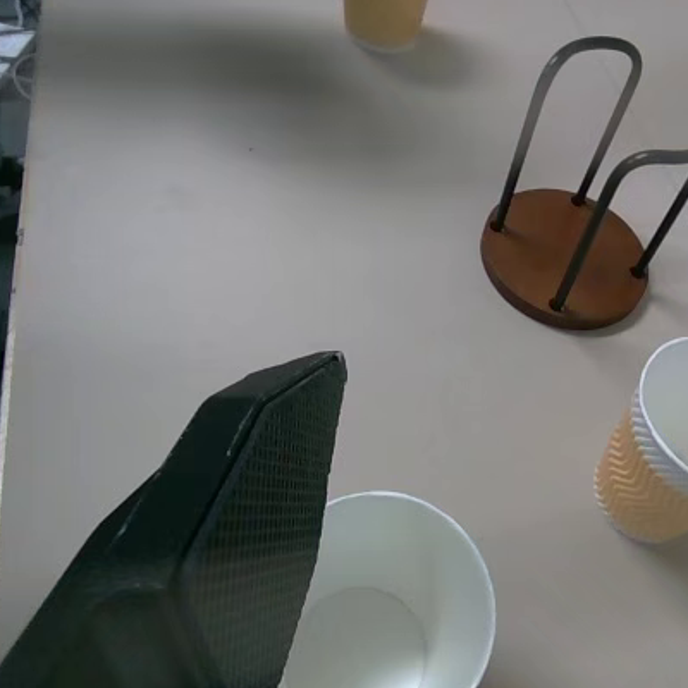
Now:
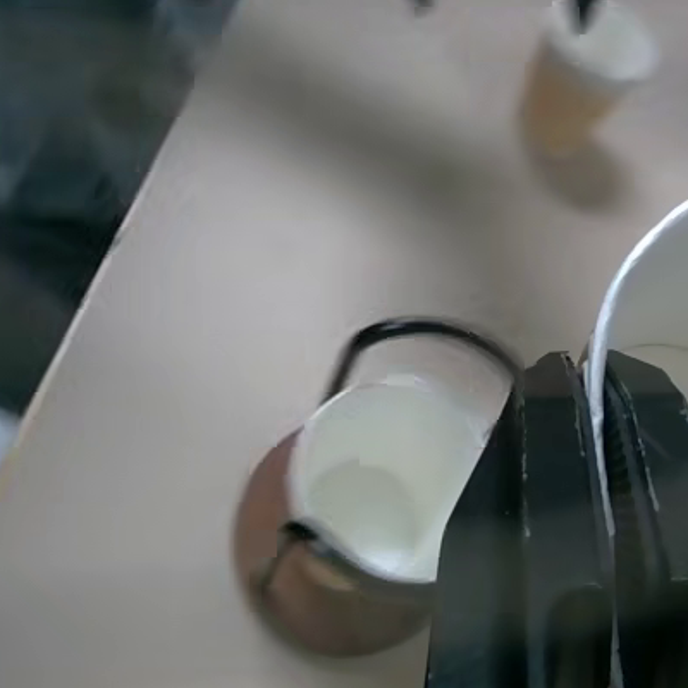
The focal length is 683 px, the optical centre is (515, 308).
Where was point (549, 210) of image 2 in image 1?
[408, 94]
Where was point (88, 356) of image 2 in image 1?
[38, 338]
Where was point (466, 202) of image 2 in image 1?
[331, 109]
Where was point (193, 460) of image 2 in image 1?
[176, 385]
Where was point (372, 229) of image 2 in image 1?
[254, 157]
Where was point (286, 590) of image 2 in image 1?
hidden
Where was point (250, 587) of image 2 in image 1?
hidden
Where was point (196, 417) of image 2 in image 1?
[163, 351]
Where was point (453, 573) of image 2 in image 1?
on the gripper
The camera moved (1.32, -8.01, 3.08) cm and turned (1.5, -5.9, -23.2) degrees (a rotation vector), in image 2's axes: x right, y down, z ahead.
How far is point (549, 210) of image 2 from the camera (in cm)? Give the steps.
Same point in image 1: (408, 94)
Lens distortion: small
With the camera's turn undone = (408, 94) rotated by (-1.5, 5.9, 23.2) degrees = (566, 103)
Disparity in y = 103 - 210 = -107 px
Pixels from centre = 103 - 308 = -205 px
Depth = (focal length * move down - pixels from centre * move ahead) / disparity = (683 * (-8.01) - (-205) * 3.08) / (-107) = (-5470.83 - (-631.4)) / (-107) = -4839.43 / (-107) = 45.2 cm
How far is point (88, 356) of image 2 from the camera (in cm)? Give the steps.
Same point in image 1: (38, 338)
Lens distortion: too large to triangulate
Depth: about 29.8 cm
